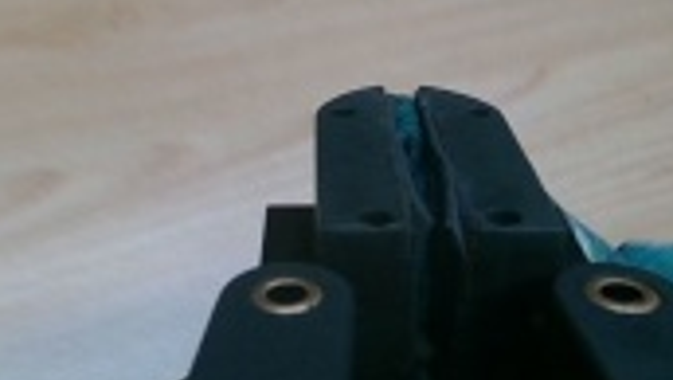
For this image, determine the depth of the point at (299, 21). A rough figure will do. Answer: The camera is 12 in from the point at (299, 21).
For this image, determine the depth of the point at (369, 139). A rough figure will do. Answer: The camera is 4 in from the point at (369, 139).
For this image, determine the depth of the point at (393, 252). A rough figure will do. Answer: The camera is 3 in from the point at (393, 252).
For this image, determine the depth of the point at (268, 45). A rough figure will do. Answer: The camera is 11 in from the point at (268, 45).
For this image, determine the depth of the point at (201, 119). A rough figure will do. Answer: The camera is 10 in from the point at (201, 119).
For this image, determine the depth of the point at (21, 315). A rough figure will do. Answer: The camera is 8 in from the point at (21, 315).
